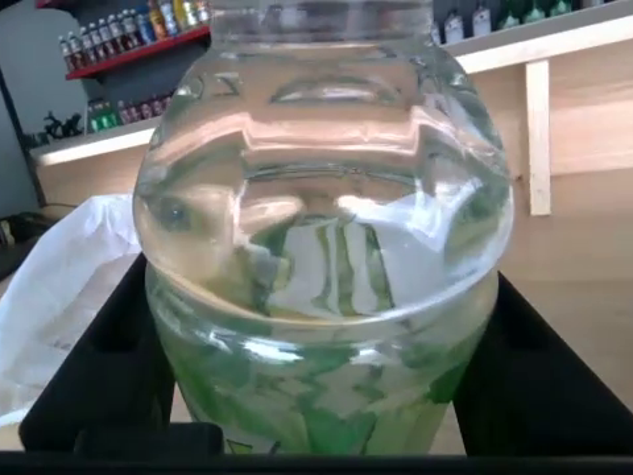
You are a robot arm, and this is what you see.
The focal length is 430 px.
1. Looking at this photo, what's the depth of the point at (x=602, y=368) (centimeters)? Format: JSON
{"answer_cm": 29.5}
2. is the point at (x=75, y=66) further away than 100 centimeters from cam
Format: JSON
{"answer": true}
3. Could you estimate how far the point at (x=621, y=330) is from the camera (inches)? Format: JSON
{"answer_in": 12.6}
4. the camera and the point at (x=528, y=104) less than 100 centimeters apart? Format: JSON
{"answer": true}
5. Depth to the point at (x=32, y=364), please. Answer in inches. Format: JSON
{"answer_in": 16.8}
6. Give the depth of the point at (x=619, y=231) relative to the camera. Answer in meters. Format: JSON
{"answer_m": 0.421}
